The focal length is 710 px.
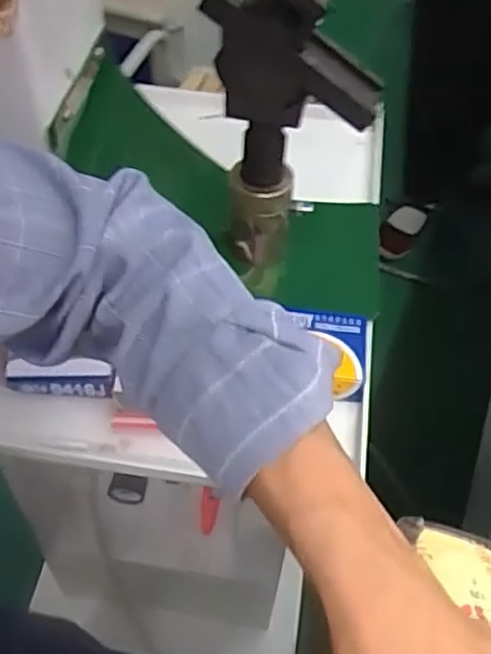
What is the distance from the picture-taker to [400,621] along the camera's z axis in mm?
256

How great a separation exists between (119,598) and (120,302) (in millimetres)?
777

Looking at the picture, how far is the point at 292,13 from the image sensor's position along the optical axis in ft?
1.556

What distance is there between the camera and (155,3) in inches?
53.84

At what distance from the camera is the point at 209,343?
302 mm

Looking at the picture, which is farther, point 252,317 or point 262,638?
point 262,638

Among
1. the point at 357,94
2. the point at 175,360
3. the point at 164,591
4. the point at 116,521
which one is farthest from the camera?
the point at 164,591

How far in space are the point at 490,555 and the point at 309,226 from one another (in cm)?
46.0

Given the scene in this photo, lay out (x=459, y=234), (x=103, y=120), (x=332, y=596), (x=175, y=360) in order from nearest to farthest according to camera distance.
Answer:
(x=332, y=596) < (x=175, y=360) < (x=103, y=120) < (x=459, y=234)

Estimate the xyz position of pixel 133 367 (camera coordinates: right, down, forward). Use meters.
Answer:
(-0.052, 0.019, 0.326)

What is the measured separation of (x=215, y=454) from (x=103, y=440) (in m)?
0.279

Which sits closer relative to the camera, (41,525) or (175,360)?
(175,360)

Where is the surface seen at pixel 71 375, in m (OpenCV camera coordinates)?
(-0.138, 0.038, 0.561)

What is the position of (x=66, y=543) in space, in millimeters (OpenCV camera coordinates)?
(-221, 268, 870)

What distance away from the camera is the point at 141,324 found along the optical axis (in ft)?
1.052

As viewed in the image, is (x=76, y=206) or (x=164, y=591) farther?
(x=164, y=591)

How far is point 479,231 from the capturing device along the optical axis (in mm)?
1468

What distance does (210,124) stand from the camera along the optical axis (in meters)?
0.861

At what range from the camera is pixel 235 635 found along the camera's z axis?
3.286ft

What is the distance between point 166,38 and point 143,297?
105.4 centimetres

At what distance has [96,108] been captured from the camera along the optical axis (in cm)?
70.6

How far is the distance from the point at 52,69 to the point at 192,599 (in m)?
0.746

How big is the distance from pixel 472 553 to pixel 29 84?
44.8cm
